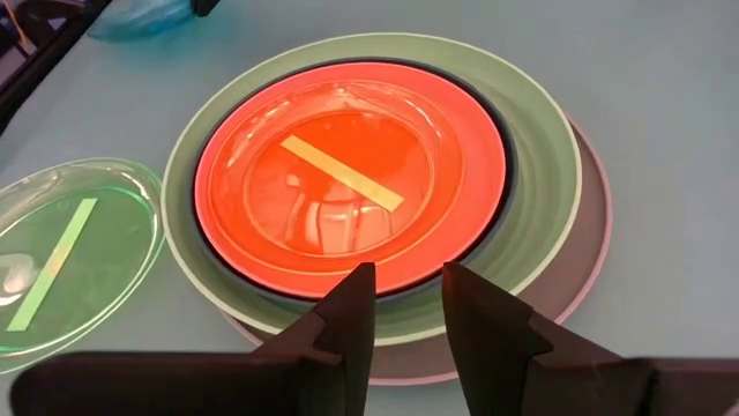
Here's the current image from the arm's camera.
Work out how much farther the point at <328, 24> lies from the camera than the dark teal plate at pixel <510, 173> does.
About 188 mm further away.
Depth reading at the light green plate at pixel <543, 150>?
The depth is 240 mm.
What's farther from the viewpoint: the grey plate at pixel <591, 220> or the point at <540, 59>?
That's the point at <540, 59>.
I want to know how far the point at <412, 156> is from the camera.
Depth: 247 mm.
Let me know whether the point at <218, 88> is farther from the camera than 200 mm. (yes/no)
yes
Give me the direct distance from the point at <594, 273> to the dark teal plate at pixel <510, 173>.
Roughly 70 mm.
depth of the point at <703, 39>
It's 337 mm away.
